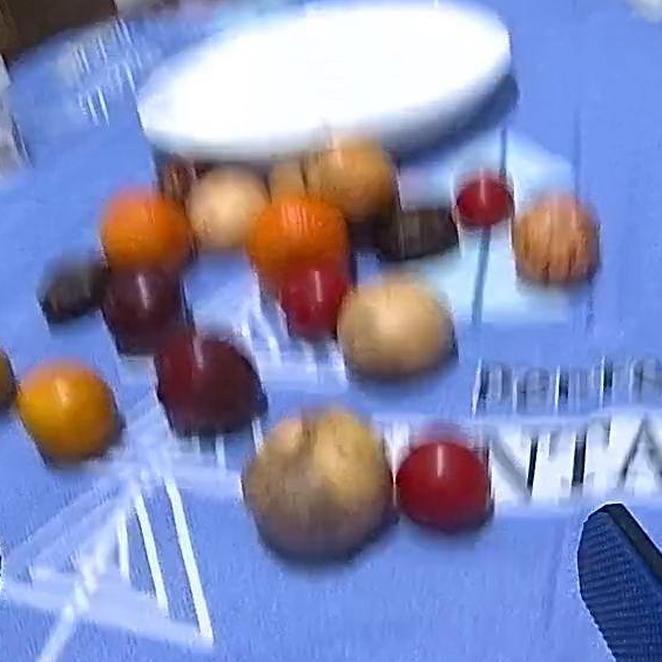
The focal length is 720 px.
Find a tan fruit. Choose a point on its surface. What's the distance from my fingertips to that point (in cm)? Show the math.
Where the fingertips would meet: at (298, 511), depth ≈ 12.9 cm
Tan fruit: at (318, 480), depth ≈ 20.4 cm
Ahead = object depth - fingertip depth = 20.4 - 12.9 = 7.5 cm
Right of the fingertips ≈ 0.6 cm
Down from the fingertips ≈ 1.2 cm
Total distance = √(ahead² + right² + down²) = √(7.5² + 0.6² + 1.2²) = 7.6 cm
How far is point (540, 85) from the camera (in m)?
0.453
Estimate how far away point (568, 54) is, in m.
0.486
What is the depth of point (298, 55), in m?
0.559
